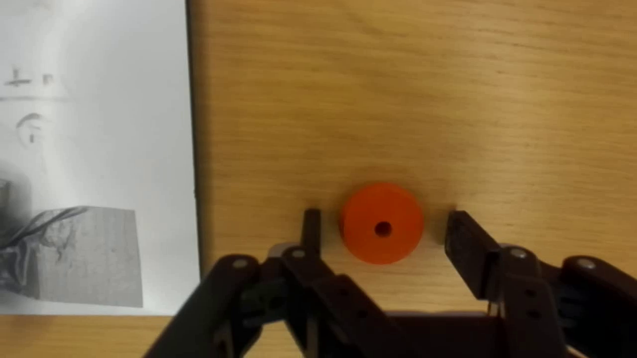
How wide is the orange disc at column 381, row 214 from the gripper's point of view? 0.035 m.
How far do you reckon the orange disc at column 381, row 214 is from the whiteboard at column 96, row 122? 0.120 m.
